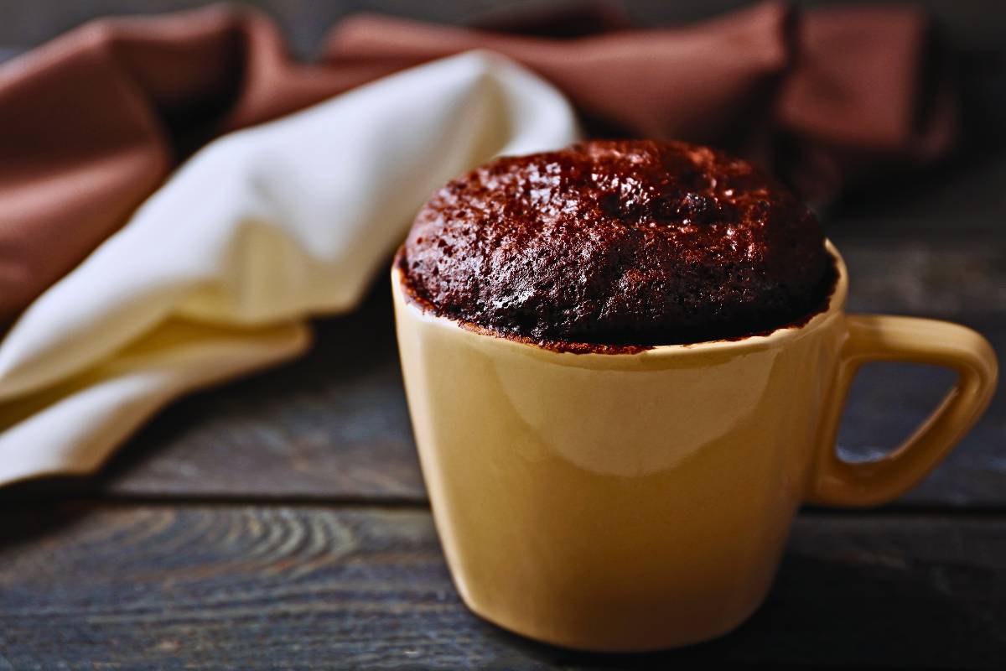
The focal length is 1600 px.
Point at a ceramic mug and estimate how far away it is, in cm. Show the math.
Location: (654, 464)
Edges: (432, 504), (986, 403)
Apparent size = sqrt((986 - 432)^2 + (504 - 403)^2) = 563 px
True size ≈ 11.0 cm
Distance from the camera = focal length * true size / apparent size = 1600 * 11.0 / 563 = 31.3 cm
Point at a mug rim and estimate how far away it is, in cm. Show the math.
Location: (649, 351)
Edges: (396, 299), (842, 311)
Apparent size = sqrt((842 - 396)^2 + (311 - 299)^2) = 446 px
True size ≈ 8.4 cm
Distance from the camera = focal length * true size / apparent size = 1600 * 8.4 / 446 = 30.1 cm
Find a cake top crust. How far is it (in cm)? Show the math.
Location: (619, 248)
Edges: (404, 246), (824, 248)
Apparent size = sqrt((824 - 404)^2 + (248 - 246)^2) = 420 px
True size ≈ 8.1 cm
Distance from the camera = focal length * true size / apparent size = 1600 * 8.1 / 420 = 30.9 cm
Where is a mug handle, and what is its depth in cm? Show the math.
Location: (930, 432)
Edges: (837, 504), (957, 325)
Apparent size = sqrt((957 - 837)^2 + (504 - 325)^2) = 216 px
True size ≈ 4.4 cm
Distance from the camera = focal length * true size / apparent size = 1600 * 4.4 / 216 = 32.6 cm
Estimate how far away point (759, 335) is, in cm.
29.8
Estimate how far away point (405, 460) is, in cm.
40.2
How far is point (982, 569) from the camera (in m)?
0.351
